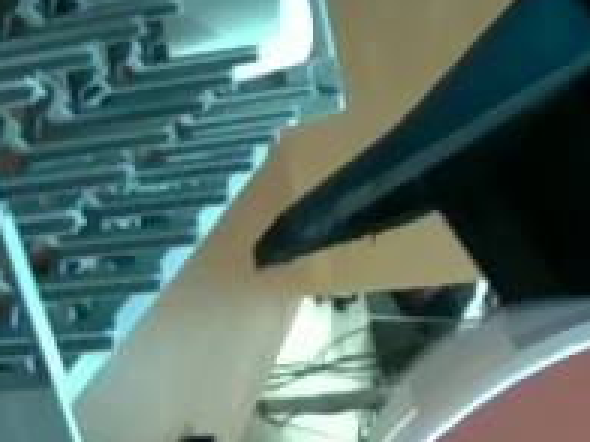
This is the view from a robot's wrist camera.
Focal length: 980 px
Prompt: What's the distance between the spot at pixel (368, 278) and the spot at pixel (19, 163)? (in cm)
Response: 54 cm

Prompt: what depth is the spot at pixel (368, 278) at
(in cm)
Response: 98 cm

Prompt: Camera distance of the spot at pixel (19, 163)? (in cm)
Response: 49 cm

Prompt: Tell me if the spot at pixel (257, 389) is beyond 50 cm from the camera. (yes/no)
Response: Yes

